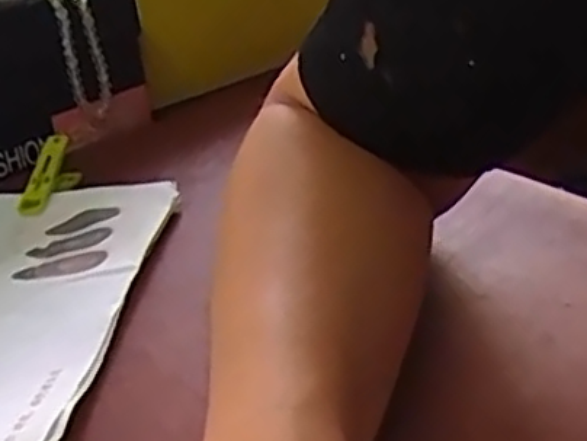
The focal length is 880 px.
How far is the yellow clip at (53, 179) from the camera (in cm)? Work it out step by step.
Edge pixels: (64, 134), (30, 215)
Physical span ≈ 5.0 cm
Span in pixels = √((64 - 30)² + (215 - 134)²) = 88 px
Distance from the camera = focal length · physical span / span in pixels = 880 · 5.0 / 88 = 50.0 cm
